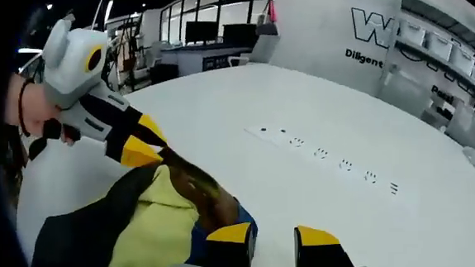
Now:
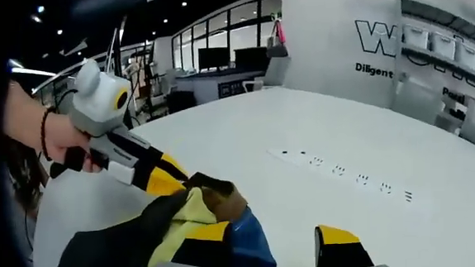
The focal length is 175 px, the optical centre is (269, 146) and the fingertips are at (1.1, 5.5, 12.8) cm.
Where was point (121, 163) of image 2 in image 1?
[93, 137]
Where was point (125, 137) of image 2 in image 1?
[102, 98]
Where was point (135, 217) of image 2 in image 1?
[102, 198]
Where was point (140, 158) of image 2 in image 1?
[114, 126]
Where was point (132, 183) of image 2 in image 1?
[106, 155]
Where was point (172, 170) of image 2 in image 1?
[148, 137]
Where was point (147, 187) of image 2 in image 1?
[121, 158]
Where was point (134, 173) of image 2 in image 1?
[106, 145]
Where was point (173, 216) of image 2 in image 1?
[139, 197]
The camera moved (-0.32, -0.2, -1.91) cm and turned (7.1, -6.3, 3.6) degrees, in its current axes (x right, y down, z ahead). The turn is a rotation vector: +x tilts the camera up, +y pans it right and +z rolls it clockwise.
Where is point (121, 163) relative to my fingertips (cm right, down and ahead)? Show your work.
Same point in image 1: (93, 137)
Lens distortion: too large to triangulate
Depth by eye ≈ 13.4 cm
Right of the camera ≈ -15.5 cm
Down from the camera ≈ 1.7 cm
From the fingertips = (right, down, depth) − fingertips = (-15.5, 1.7, 13.4) − (1.1, 5.5, 12.8) = (-16.6, -3.8, 0.6) cm
Between the fingers? no
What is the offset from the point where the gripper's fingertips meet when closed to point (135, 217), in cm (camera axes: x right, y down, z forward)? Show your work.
Same point in image 1: (102, 198)
Lens distortion: too large to triangulate
Depth by eye ≈ 15.7 cm
Right of the camera ≈ -16.7 cm
Down from the camera ≈ 8.9 cm
From the fingertips = (right, down, depth) − fingertips = (-16.7, 8.9, 15.7) − (1.1, 5.5, 12.8) = (-17.8, 3.4, 2.9) cm
Between the fingers? no
